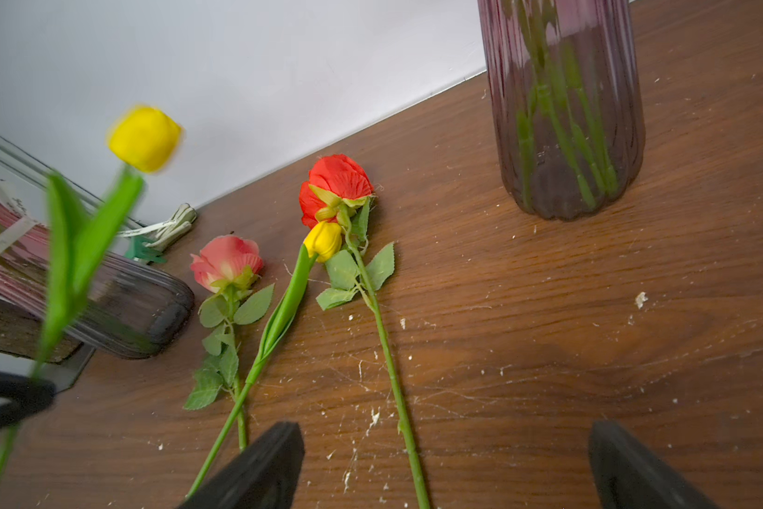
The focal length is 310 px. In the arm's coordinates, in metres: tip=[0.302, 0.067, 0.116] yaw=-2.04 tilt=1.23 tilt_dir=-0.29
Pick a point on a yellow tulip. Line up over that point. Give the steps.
Yellow tulip: pixel (322, 242)
Going straight down, the gripper lands at: (516, 490)
Offset right in the image ≈ -0.159 m
Offset up in the image ≈ 0.208 m
Image right, in the arm's axes = (cos(yaw), sin(yaw)) = (cos(-2.04), sin(-2.04)) = (-0.452, -0.892)
Image up, in the arm's axes = (-sin(yaw), cos(yaw)) = (0.892, -0.452)
Move = offset right * image right + offset up * image up = -0.159 * (-0.452, -0.892) + 0.208 * (0.892, -0.452) = (0.257, 0.048) m
New position = tip + move = (0.302, 0.067) + (0.257, 0.048) = (0.559, 0.115) m
Length of the move = sqrt(0.257^2 + 0.048^2) = 0.261 m
Lined up before moving (within 0.02 m)? 0.261 >= 0.02, so no
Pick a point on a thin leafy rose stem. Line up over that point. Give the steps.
Thin leafy rose stem: pixel (366, 288)
Going straight down, the gripper lands at: (516, 490)
Offset right in the image ≈ -0.107 m
Offset up in the image ≈ 0.147 m
Image right, in the arm's axes = (cos(yaw), sin(yaw)) = (cos(-2.04), sin(-2.04)) = (-0.452, -0.892)
Image up, in the arm's axes = (-sin(yaw), cos(yaw)) = (0.892, -0.452)
Move = offset right * image right + offset up * image up = -0.107 * (-0.452, -0.892) + 0.147 * (0.892, -0.452) = (0.179, 0.029) m
New position = tip + move = (0.302, 0.067) + (0.179, 0.029) = (0.481, 0.096) m
Length of the move = sqrt(0.179^2 + 0.029^2) = 0.181 m
Lined up before moving (within 0.02 m)? 0.181 >= 0.02, so no
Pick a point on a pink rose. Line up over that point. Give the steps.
Pink rose: pixel (230, 254)
Going straight down, the gripper lands at: (516, 490)
Offset right in the image ≈ -0.285 m
Offset up in the image ≈ 0.223 m
Image right, in the arm's axes = (cos(yaw), sin(yaw)) = (cos(-2.04), sin(-2.04)) = (-0.452, -0.892)
Image up, in the arm's axes = (-sin(yaw), cos(yaw)) = (0.892, -0.452)
Move = offset right * image right + offset up * image up = -0.285 * (-0.452, -0.892) + 0.223 * (0.892, -0.452) = (0.328, 0.153) m
New position = tip + move = (0.302, 0.067) + (0.328, 0.153) = (0.630, 0.220) m
Length of the move = sqrt(0.328^2 + 0.153^2) = 0.362 m
Lined up before moving (within 0.02 m)? 0.362 >= 0.02, so no
